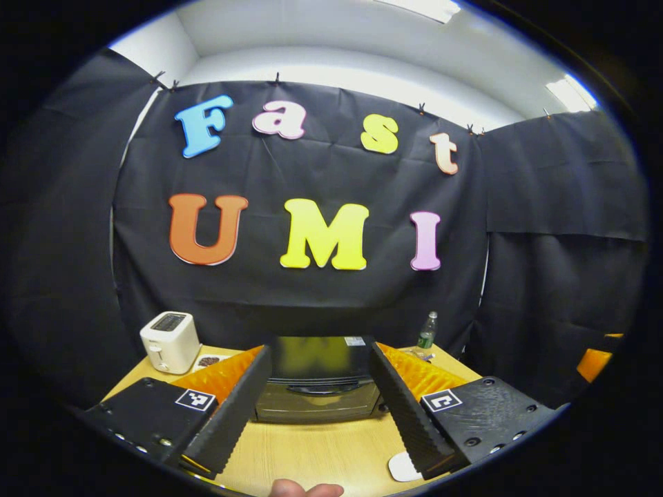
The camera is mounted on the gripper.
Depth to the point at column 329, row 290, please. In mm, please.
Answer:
It's roughly 809 millimetres from the lens.
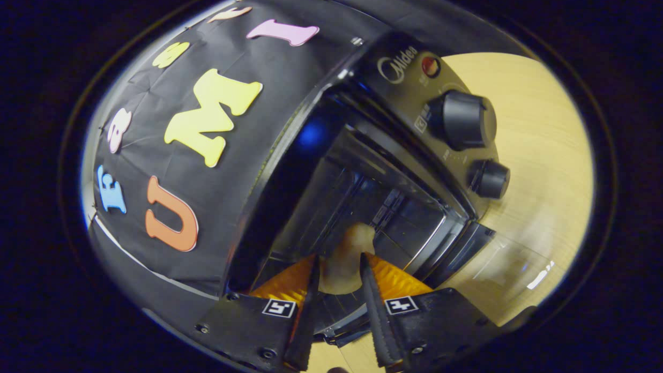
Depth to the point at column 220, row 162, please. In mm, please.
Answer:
It's roughly 486 millimetres from the lens.
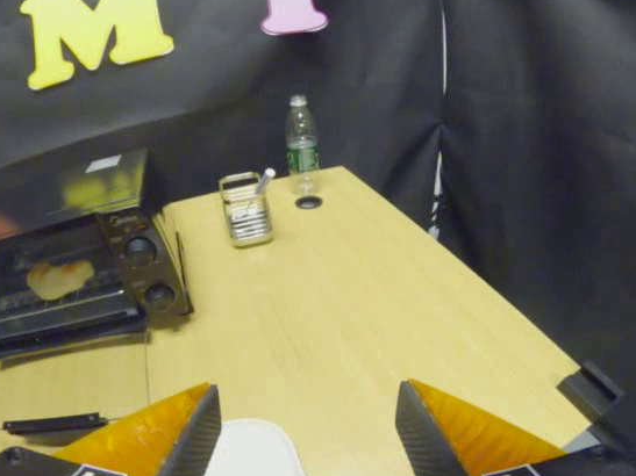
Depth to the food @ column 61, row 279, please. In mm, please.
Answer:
It's roughly 389 millimetres from the lens.
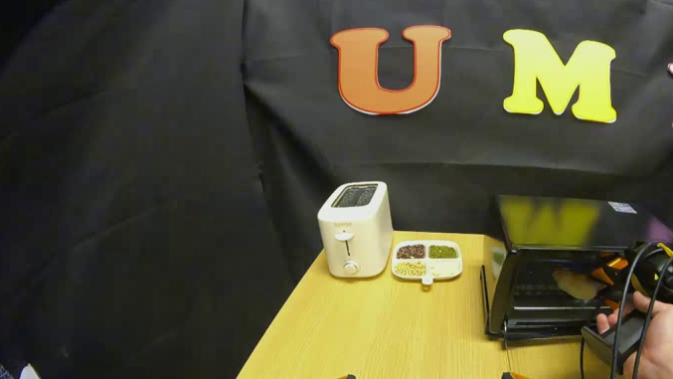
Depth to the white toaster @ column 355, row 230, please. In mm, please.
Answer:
It's roughly 558 millimetres from the lens.
